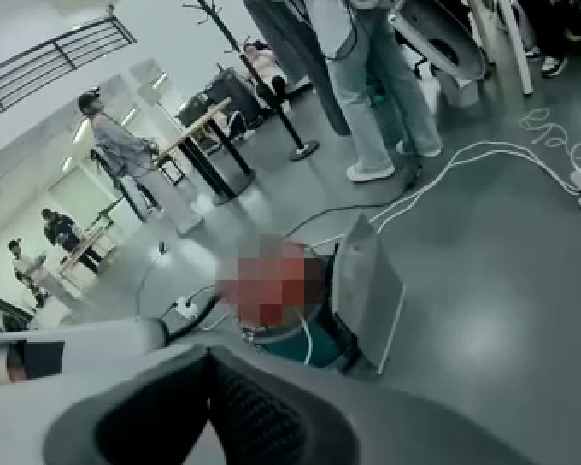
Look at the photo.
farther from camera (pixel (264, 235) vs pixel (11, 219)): pixel (11, 219)
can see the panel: yes
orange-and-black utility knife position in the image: not visible
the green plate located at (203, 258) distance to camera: not found
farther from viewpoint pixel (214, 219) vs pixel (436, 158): pixel (214, 219)
